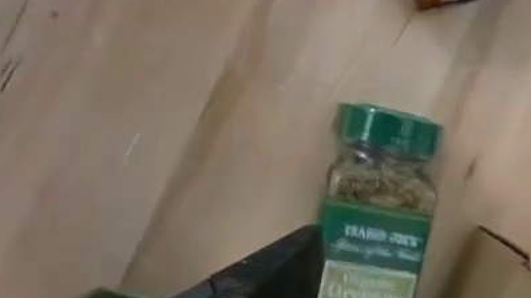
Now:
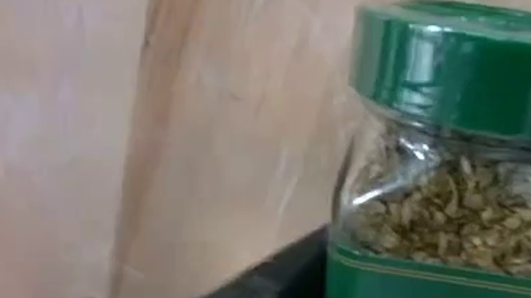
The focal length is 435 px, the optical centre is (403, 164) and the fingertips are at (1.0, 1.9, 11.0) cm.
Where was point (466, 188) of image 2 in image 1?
[382, 175]
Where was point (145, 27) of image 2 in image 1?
[203, 108]
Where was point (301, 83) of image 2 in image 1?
[290, 141]
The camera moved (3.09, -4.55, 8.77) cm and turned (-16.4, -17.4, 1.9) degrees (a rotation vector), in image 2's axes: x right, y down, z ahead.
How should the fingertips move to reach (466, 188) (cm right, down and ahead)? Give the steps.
In image 1: (382, 175)
Lens distortion: small
With the camera's turn undone = (382, 175) rotated by (16.4, 17.4, -1.9) degrees = (517, 43)
Parallax in y = 43 - 188 = -145 px
Pixels from centre = 43 - 164 = -121 px
Depth = (focal length × move down - pixels from centre × move ahead) / parallax = (435 × (-4.55) - (-121) × 8.77) / (-145) = (-1979.25 - (-1061.17)) / (-145) = -918.08 / (-145) = 6.3 cm
Right of the camera = (x - centre x) × depth / focal length = (466 - 403) × 6.3 / 435 = 0.9 cm
Down from the camera = (y - centre y) × depth / focal length = (188 - 164) × 6.3 / 435 = 0.3 cm
From the fingertips = (right, down, depth) - fingertips = (0.9, 0.3, 6.3) - (1.0, 1.9, 11.0) = (-0.1, -1.6, -4.7) cm
Between the fingers? no
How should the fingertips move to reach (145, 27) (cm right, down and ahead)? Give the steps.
In image 1: (203, 108)
Lens distortion: small
With the camera's turn undone = (203, 108) rotated by (16.4, 17.4, -1.9) degrees = (335, -12)
Parallax in x = 335 - 145 = 190 px
Pixels from centre = 335 - 403 = -68 px
Depth = (focal length × move right - pixels from centre × move ahead) / parallax = (435 × 3.09 - (-68) × 8.77) / 190 = (1344.15 - (-596.36)) / 190 = 1940.51 / 190 = 10.2 cm
Right of the camera = (x - centre x) × depth / focal length = (145 - 403) × 10.2 / 435 = -6.0 cm
Down from the camera = (y - centre y) × depth / focal length = (27 - 164) × 10.2 / 435 = -3.2 cm
From the fingertips = (right, down, depth) - fingertips = (-6.0, -3.2, 10.2) - (1.0, 1.9, 11.0) = (-7.0, -5.1, -0.8) cm
Between the fingers? no
